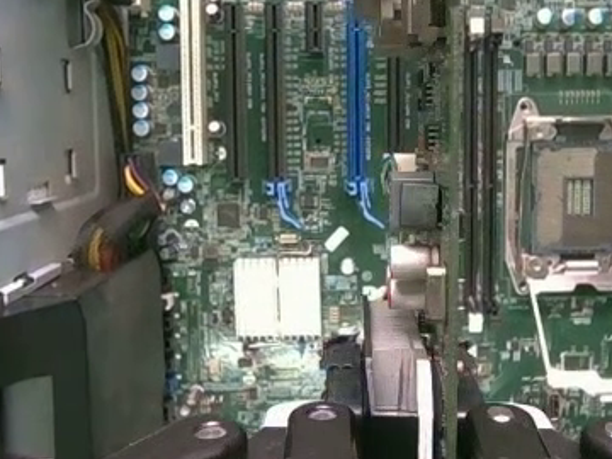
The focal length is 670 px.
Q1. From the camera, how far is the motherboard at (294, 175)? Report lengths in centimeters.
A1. Estimated at 34.7 cm.

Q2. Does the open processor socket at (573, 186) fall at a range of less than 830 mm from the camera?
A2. Yes

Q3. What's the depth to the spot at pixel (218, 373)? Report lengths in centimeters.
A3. The spot at pixel (218, 373) sits about 36.6 cm away.

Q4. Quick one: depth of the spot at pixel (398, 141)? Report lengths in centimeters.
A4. Maybe 34.0 cm.

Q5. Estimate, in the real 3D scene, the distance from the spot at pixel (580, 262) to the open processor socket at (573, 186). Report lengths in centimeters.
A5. Best guess: 4.0 cm.

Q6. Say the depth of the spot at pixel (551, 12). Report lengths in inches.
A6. The depth is 12.8 in.

